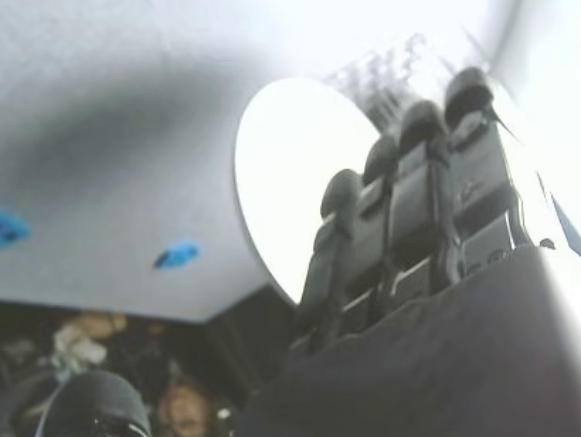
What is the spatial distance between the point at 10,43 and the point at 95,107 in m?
0.073

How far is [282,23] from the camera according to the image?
1.164ft

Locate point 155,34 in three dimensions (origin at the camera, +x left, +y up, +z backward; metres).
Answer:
(0.081, 0.110, -0.304)

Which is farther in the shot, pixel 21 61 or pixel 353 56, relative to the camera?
pixel 353 56

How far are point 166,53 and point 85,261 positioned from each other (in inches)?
10.83

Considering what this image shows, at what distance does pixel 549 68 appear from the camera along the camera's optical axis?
547 millimetres

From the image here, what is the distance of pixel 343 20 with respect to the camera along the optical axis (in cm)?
38.8

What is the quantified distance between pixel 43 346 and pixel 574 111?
1642 millimetres

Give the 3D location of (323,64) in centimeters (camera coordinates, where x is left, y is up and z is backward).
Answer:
(-3.0, 13.6, -42.6)

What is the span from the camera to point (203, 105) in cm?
38.9

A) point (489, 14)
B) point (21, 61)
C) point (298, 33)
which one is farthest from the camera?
point (489, 14)

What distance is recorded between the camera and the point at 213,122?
0.414 meters

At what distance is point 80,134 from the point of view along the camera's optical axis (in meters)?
0.342

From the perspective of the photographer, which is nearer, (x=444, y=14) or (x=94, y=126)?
(x=94, y=126)

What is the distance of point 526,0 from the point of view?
0.519 meters

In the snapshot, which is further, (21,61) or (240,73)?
(240,73)

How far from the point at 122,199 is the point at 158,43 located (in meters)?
0.175

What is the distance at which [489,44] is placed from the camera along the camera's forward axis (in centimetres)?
57.5

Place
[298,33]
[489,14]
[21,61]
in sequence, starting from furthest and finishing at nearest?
[489,14]
[298,33]
[21,61]

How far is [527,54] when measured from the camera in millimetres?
565

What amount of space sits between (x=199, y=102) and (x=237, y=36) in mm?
64

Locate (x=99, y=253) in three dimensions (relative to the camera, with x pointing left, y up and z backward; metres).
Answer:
(0.196, -0.037, -0.508)

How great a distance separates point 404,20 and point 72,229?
13.92 inches
